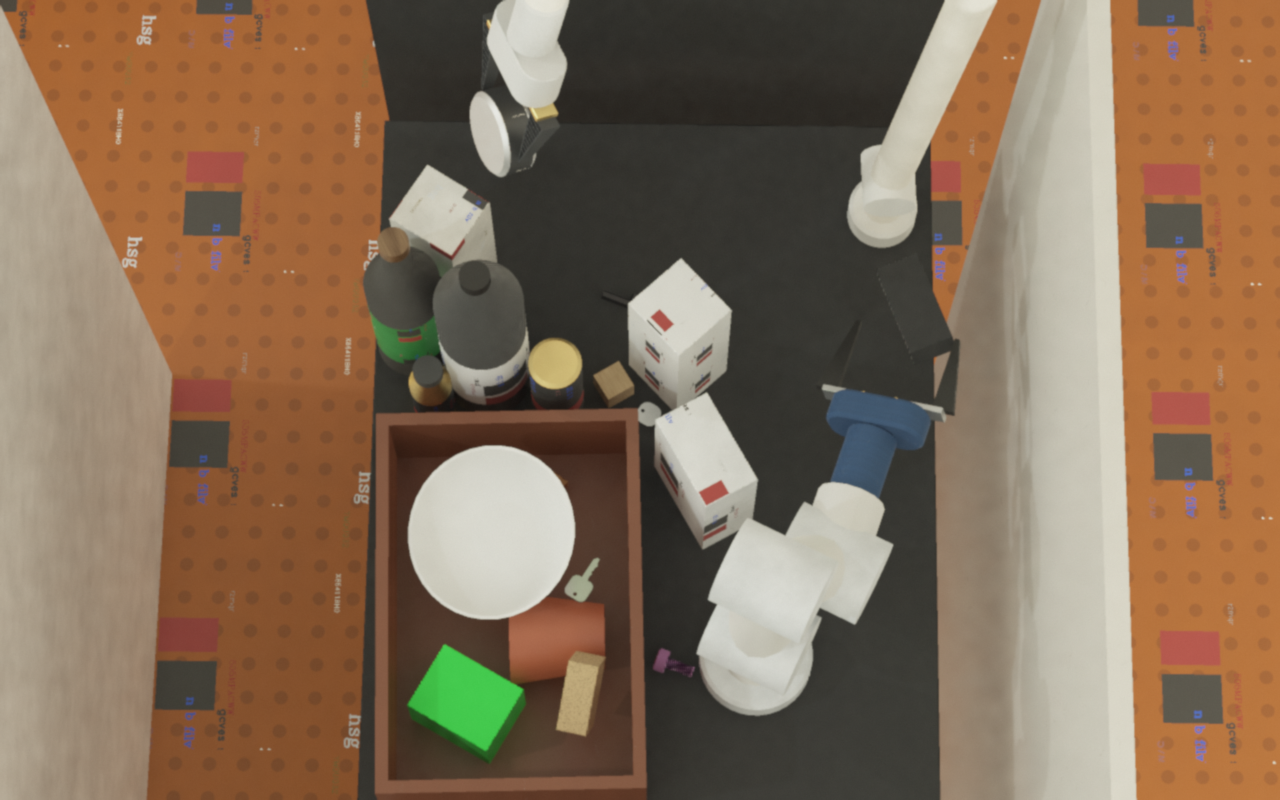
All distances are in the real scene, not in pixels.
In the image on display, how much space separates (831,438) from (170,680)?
1244 millimetres

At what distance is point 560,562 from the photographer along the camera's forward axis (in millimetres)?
3100

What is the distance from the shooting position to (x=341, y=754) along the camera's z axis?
4108 millimetres

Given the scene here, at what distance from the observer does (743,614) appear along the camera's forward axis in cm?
291.5

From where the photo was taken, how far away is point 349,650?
4149 millimetres

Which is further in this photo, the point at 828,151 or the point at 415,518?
the point at 828,151

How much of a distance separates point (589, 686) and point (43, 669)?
669 millimetres

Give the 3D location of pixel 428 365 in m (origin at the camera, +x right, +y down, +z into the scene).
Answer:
(-0.210, -0.034, 3.138)

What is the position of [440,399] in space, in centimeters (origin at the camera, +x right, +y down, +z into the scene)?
(-20.0, -0.1, 317.0)

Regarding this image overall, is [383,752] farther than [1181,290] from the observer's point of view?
No

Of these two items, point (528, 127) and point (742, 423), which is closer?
point (528, 127)

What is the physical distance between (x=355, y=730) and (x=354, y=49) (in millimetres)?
962

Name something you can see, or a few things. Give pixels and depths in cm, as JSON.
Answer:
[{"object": "box", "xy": [581, 693], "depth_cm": 306.5}]

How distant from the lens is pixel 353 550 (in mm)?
4189

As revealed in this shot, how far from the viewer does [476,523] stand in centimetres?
315.1

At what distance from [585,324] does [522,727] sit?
1.412 feet

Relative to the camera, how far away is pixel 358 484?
421.6 cm

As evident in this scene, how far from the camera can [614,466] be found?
324.2 centimetres
